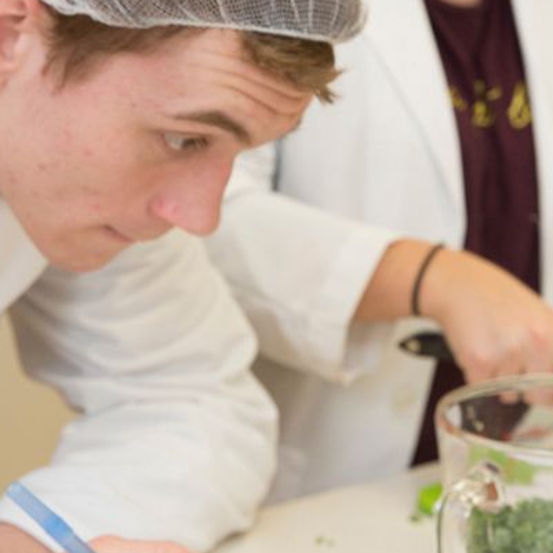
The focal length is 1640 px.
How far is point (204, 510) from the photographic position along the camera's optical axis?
1.30 m

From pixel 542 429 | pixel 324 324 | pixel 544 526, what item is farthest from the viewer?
pixel 324 324

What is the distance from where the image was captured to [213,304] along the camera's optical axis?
1446 millimetres

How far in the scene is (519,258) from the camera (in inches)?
71.9

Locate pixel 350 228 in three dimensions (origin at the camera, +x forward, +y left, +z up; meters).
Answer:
(1.61, -0.07, 0.05)

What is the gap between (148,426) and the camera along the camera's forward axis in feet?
4.47

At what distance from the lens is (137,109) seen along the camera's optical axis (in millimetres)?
1096

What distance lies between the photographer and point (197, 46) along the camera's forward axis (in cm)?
108

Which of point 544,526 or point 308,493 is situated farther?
point 308,493

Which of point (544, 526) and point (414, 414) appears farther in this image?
point (414, 414)

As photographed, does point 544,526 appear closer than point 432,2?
Yes

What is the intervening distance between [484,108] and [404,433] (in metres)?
0.37

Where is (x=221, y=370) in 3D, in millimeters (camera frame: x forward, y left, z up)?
(1422, 47, -81)

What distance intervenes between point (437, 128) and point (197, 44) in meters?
0.68

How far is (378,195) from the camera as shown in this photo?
1760mm

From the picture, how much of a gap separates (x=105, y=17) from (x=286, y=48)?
0.41ft

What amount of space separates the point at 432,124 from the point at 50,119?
2.27 feet

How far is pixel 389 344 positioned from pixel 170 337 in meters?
0.36

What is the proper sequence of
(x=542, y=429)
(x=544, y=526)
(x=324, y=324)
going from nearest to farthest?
(x=544, y=526)
(x=542, y=429)
(x=324, y=324)

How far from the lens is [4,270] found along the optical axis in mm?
1306

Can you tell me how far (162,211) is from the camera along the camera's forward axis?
116cm

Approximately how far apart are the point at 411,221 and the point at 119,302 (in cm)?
47

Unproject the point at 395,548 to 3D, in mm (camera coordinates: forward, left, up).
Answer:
(1332, -95, -217)
